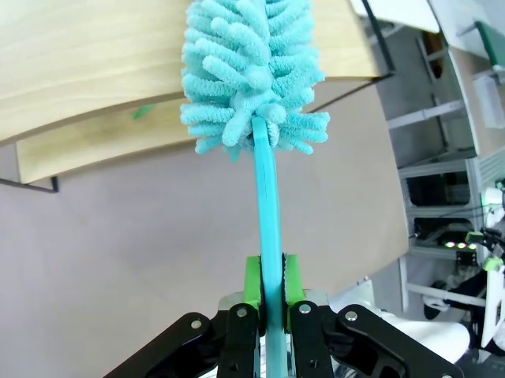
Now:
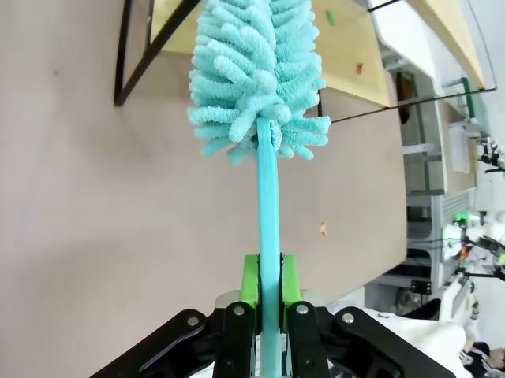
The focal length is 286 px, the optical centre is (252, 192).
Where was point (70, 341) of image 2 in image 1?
[58, 350]
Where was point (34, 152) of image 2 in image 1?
[9, 231]
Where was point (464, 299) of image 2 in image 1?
out of view
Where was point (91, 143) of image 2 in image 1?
[41, 217]
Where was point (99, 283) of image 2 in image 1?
[68, 311]
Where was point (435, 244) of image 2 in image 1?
[475, 212]
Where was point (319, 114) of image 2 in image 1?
hidden
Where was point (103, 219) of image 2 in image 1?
[61, 267]
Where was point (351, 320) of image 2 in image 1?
on the gripper
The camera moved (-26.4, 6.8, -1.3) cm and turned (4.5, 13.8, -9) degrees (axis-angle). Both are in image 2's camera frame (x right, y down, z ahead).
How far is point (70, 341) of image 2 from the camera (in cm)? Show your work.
Same point in image 1: (58, 350)
Lens distortion: too large to triangulate
Estimated depth ~ 28.7 cm
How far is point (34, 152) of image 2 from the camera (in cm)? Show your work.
Same point in image 1: (9, 231)
Lens distortion: too large to triangulate
Estimated depth ~ 27.6 cm
